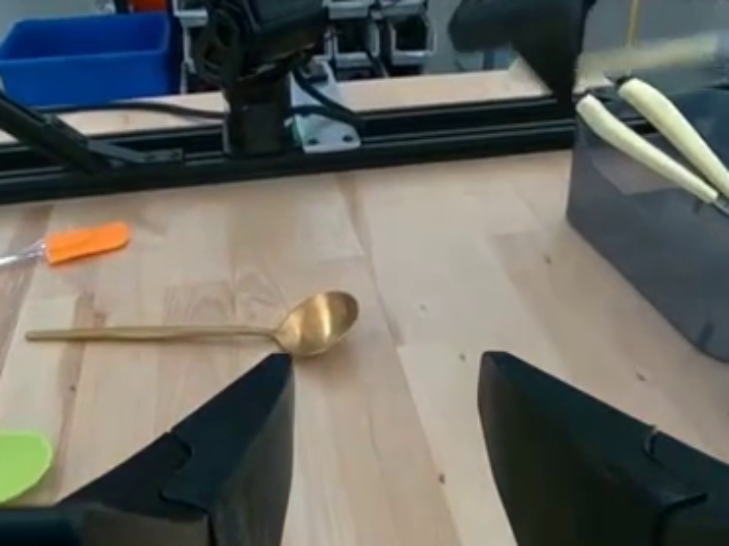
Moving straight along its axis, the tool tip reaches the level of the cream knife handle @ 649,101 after 35 centimeters.
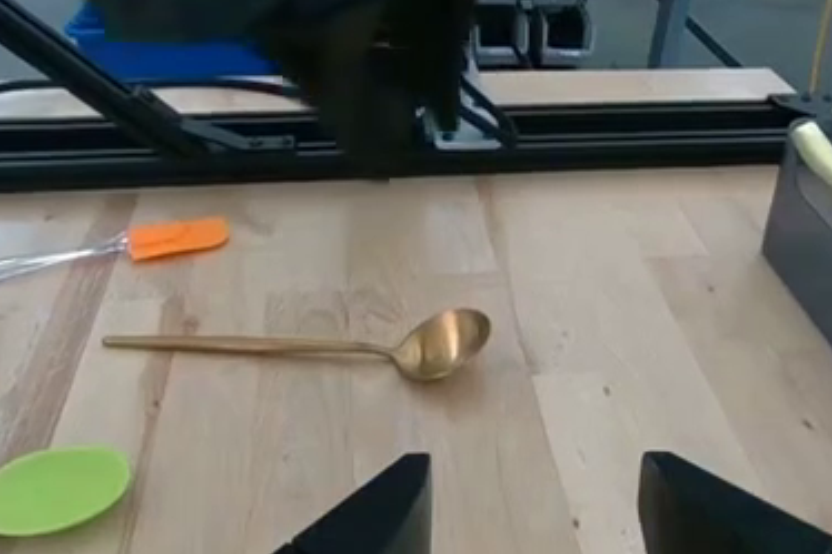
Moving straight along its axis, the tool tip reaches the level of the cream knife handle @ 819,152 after 34 centimeters.
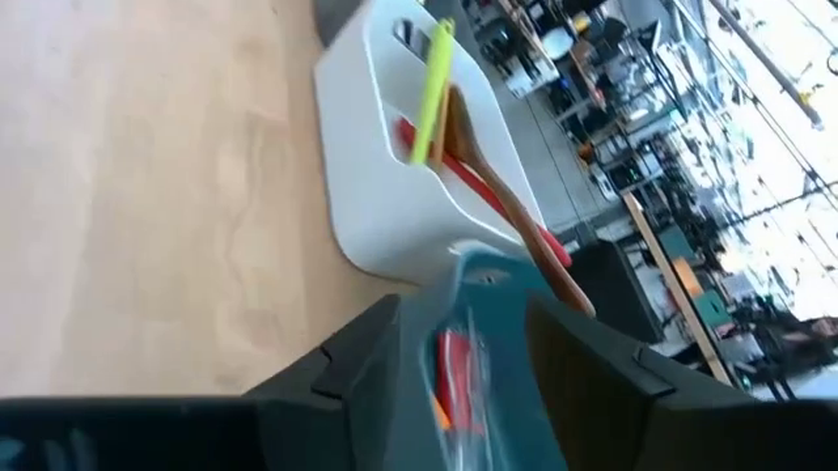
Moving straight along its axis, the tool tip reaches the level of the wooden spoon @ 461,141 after 23 centimeters.
